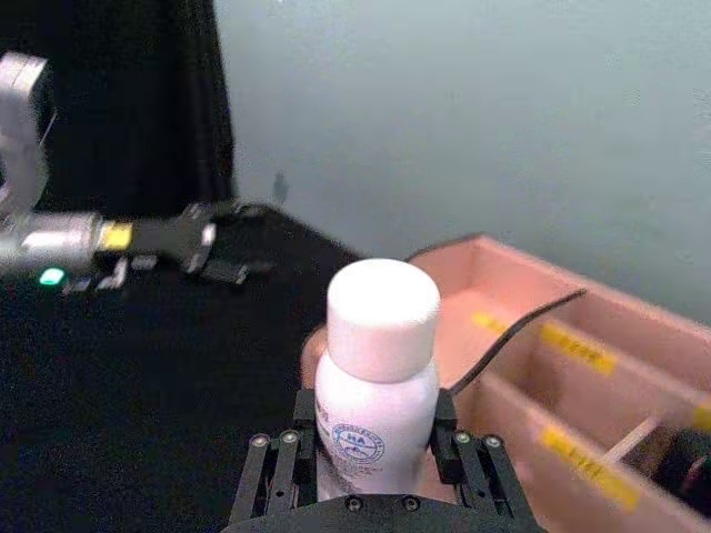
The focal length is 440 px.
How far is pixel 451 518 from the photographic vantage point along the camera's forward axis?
98 mm

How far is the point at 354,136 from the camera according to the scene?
0.641 m

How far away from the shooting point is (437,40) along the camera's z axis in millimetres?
480

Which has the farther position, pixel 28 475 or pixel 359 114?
pixel 359 114

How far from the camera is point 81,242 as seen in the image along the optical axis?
361 mm

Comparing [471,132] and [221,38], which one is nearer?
[471,132]

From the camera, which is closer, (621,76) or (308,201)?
(621,76)

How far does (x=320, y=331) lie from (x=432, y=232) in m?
0.277

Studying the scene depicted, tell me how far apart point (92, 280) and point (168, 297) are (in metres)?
0.190

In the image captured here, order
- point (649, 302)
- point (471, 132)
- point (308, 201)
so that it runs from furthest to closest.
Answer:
point (308, 201) → point (471, 132) → point (649, 302)

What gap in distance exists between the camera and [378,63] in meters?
0.564

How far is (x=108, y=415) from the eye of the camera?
379 millimetres

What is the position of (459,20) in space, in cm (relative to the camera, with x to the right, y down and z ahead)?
(11.1, -25.6, 45.1)

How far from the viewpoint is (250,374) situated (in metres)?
0.432

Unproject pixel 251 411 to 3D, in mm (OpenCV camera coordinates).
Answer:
(-90, 129, 389)

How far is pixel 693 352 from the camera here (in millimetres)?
272

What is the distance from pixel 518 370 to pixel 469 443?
0.615ft

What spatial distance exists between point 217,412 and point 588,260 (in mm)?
367

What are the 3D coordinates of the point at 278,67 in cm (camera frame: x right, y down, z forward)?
(-13.0, -34.9, 76.1)

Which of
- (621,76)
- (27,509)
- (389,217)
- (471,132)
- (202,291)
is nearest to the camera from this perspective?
(27,509)

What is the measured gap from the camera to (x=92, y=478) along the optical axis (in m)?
0.323

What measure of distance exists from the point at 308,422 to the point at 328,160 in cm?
61.3

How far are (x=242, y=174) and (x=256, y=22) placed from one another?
329 mm
